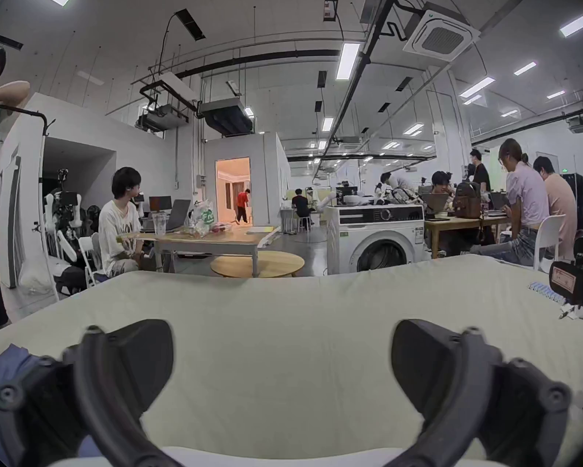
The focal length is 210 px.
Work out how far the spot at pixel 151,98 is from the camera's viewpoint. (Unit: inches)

~139.3 inches

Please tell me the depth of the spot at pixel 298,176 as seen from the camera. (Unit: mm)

~7514 millimetres

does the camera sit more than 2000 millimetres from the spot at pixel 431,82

yes

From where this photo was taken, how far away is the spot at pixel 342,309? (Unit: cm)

~59.3 centimetres

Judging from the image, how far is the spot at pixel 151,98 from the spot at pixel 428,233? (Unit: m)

~5.846 metres

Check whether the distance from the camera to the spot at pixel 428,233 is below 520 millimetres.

no

